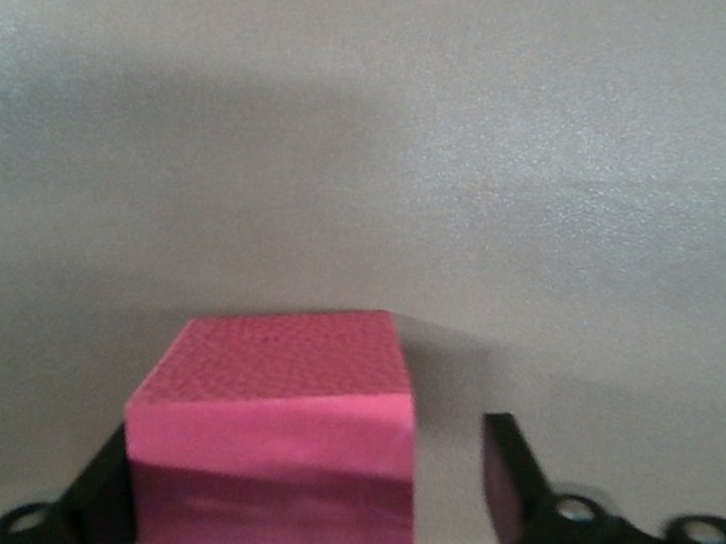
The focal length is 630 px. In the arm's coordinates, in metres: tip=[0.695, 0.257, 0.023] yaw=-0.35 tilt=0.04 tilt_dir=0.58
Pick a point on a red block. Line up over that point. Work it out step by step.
Red block: at (276, 456)
Where the gripper would land: (320, 428)
Offset right in the picture ≈ -0.008 m
Offset up in the picture ≈ 0.012 m (measured in the arm's xy plane; from this camera angle, the point appears below the landing spot)
Picture right, in the arm's axes = (cos(yaw), sin(yaw)) = (cos(-0.35), sin(-0.35)) = (0.939, -0.343)
Picture up, in the arm's axes = (-sin(yaw), cos(yaw)) = (0.343, 0.939)
Move = offset right * picture right + offset up * picture up = -0.008 * (0.939, -0.343) + 0.012 * (0.343, 0.939) = (-0.003, 0.014) m
Target = tip + move = (0.695, 0.257) + (-0.003, 0.014) = (0.692, 0.271) m
Distance to move = sqrt((-0.003)^2 + 0.014^2) = 0.014 m
Lined up before moving (within 0.02 m)? 0.014 < 0.02, so yes
